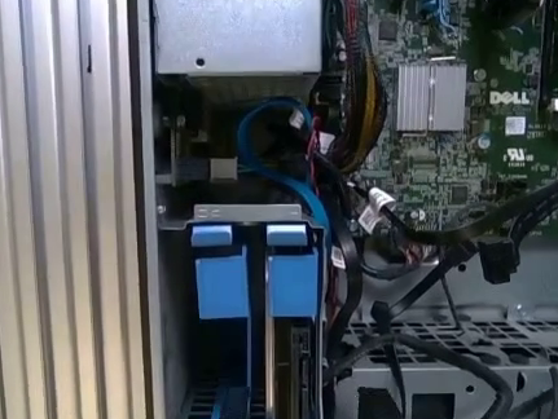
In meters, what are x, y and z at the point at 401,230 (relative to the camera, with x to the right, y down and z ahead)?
(0.057, 0.010, 0.240)

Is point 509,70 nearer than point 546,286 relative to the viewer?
Yes

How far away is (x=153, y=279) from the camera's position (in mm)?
196

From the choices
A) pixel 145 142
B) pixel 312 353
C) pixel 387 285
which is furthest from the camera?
pixel 387 285

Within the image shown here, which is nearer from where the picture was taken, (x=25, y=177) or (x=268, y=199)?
(x=268, y=199)

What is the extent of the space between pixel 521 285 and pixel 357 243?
125mm

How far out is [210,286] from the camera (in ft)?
0.692

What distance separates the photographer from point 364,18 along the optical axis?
0.267m

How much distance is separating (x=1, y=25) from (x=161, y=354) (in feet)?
0.898

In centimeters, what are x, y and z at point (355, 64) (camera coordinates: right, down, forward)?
(3.9, -7.3, 26.6)

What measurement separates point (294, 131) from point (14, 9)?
219mm

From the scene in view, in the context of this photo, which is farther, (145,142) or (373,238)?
(373,238)

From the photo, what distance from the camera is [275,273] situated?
0.693ft

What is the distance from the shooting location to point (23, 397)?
36.7 cm

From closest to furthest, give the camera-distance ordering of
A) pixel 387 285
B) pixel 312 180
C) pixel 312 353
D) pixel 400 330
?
pixel 312 353 → pixel 312 180 → pixel 400 330 → pixel 387 285

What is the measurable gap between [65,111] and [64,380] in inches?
7.69

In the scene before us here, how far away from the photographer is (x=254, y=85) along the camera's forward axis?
220mm

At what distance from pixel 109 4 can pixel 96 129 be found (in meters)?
0.085

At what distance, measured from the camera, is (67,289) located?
0.362 m

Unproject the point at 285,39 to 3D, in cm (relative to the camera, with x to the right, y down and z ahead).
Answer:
(0.2, -6.3, 19.6)

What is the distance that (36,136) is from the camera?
1.161ft

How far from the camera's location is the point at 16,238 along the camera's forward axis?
0.358 meters

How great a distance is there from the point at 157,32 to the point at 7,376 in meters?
0.299
